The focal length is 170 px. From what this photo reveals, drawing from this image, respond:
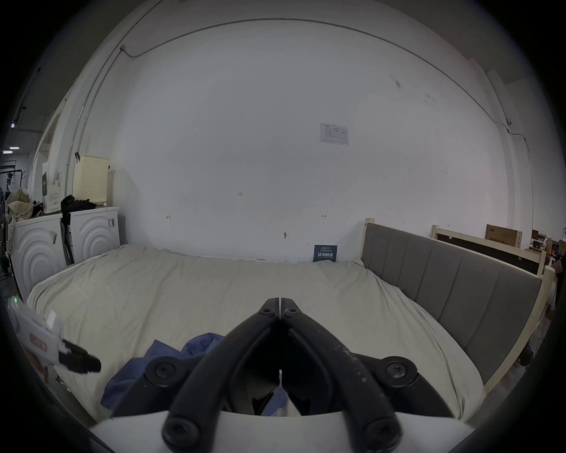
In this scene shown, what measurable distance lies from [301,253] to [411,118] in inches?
65.24

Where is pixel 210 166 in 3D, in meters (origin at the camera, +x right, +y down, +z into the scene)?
(-0.552, -0.456, 1.142)

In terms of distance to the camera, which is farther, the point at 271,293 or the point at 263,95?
the point at 263,95

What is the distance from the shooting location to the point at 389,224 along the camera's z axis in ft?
3.942

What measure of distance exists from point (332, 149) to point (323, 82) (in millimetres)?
643

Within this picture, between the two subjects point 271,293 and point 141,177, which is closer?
point 271,293

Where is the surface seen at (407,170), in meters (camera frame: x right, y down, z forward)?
(1.076, -0.492, 1.137)

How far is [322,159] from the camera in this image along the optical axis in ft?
3.737

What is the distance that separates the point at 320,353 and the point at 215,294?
701 mm

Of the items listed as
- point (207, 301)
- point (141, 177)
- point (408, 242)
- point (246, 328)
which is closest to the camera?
point (246, 328)

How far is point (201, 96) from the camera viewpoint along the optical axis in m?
1.045

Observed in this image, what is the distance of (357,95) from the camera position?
1.048m

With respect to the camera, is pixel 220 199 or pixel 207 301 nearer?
pixel 207 301

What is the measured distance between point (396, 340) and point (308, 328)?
0.549 metres

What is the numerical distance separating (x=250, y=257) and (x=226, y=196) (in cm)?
49.2

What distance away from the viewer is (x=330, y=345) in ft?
0.188

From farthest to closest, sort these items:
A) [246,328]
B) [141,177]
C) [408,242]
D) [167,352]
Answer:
[141,177] > [408,242] > [167,352] > [246,328]

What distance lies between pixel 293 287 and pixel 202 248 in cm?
83.4

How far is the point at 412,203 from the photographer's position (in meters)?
1.176

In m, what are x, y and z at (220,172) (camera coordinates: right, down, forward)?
(-0.465, -0.408, 1.149)

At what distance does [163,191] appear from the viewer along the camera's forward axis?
116.3cm

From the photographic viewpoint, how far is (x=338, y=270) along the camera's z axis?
3.280 feet

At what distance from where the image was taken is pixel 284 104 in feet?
3.522
